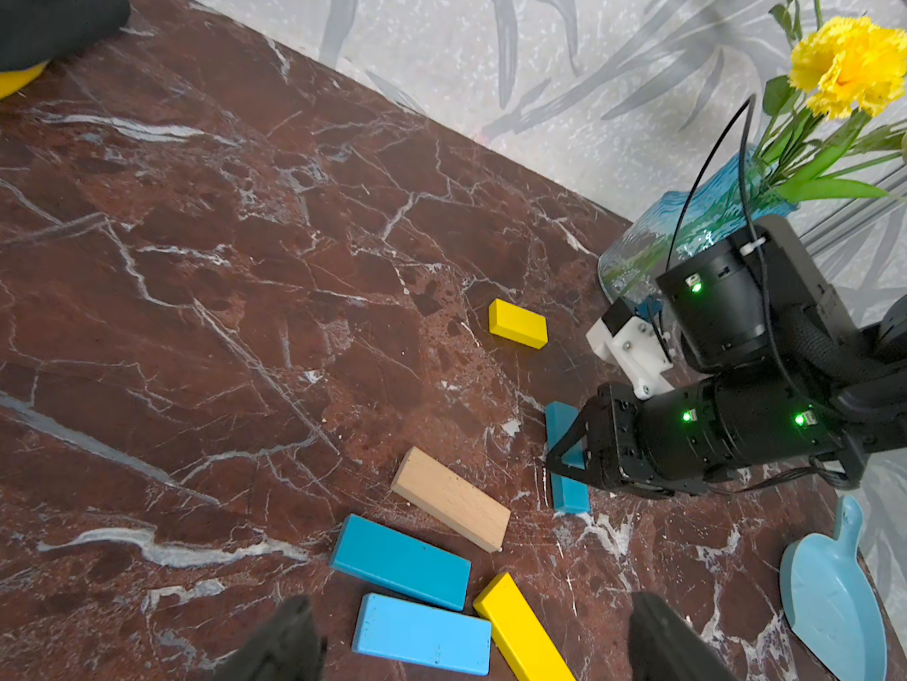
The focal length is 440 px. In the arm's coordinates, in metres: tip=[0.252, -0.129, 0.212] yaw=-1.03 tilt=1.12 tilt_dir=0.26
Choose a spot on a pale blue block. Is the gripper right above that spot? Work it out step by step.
Pale blue block: at (406, 632)
Where the gripper would land: (289, 649)
Gap right in the image ≈ 0.063 m
Gap up in the image ≈ 0.009 m
Image right, in the arm's axes = (cos(yaw), sin(yaw)) = (cos(-1.03), sin(-1.03)) = (0.515, -0.857)
Image up, in the arm's axes = (-sin(yaw), cos(yaw)) = (0.857, 0.515)
Move = gap right × image right + gap up × image up = 0.063 × (0.515, -0.857) + 0.009 × (0.857, 0.515) = (0.040, -0.049) m
Target = tip + move = (0.252, -0.129) + (0.040, -0.049) = (0.292, -0.178) m
Distance to move = √(0.040² + (-0.049)²) = 0.063 m
Lined up (within 0.02 m)? 0.063 ≥ 0.02, so no
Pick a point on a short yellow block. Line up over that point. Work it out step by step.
Short yellow block: at (520, 325)
Where the gripper would land: (289, 649)
Gap right in the image ≈ 0.160 m
Gap up in the image ≈ 0.259 m
Image right, in the arm's axes = (cos(yaw), sin(yaw)) = (cos(-1.03), sin(-1.03)) = (0.515, -0.857)
Image up, in the arm's axes = (-sin(yaw), cos(yaw)) = (0.857, 0.515)
Move = gap right × image right + gap up × image up = 0.160 × (0.515, -0.857) + 0.259 × (0.857, 0.515) = (0.304, -0.004) m
Target = tip + move = (0.252, -0.129) + (0.304, -0.004) = (0.556, -0.133) m
Distance to move = √(0.304² + (-0.004)²) = 0.304 m
Lined up to begin with (within 0.02 m)? 0.304 ≥ 0.02, so no
